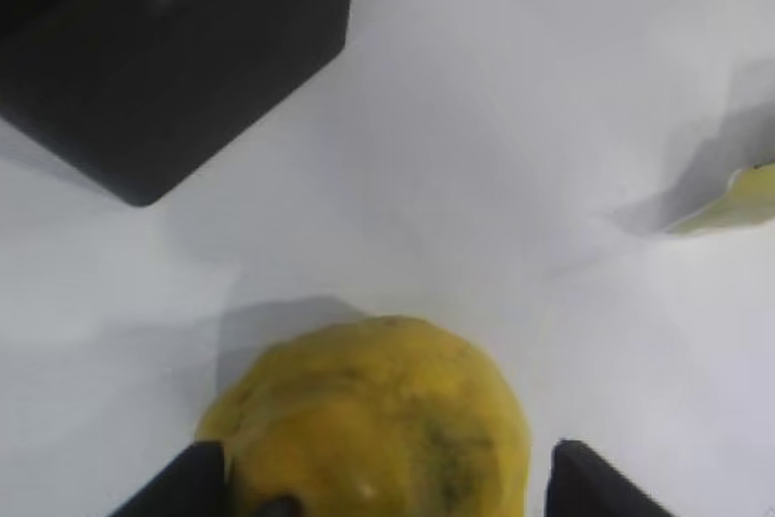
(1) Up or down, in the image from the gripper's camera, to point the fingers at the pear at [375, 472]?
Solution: That's a move up.
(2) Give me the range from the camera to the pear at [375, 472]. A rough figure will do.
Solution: Around 11 centimeters.
